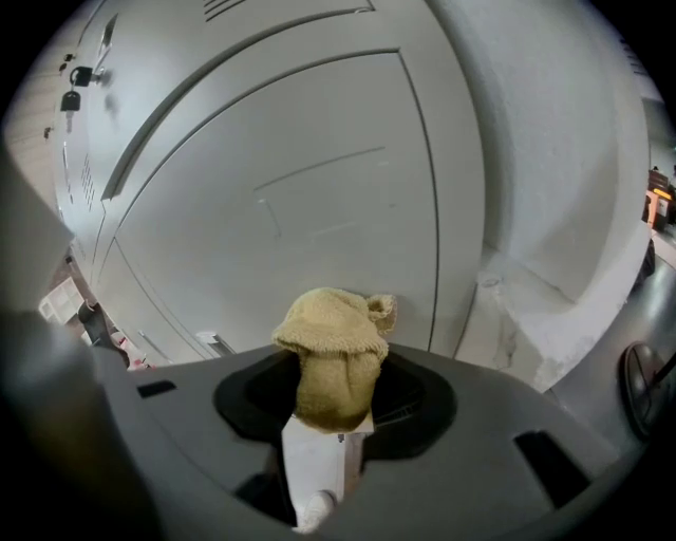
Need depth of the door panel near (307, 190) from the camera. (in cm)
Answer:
7.2 cm
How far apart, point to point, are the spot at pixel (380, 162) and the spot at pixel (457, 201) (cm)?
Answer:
4.6 cm
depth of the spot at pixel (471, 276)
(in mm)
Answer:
90 mm
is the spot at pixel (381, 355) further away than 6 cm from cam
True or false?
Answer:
true
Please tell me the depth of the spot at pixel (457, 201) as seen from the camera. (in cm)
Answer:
6.9 cm
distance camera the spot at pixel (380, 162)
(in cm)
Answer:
6.4 cm
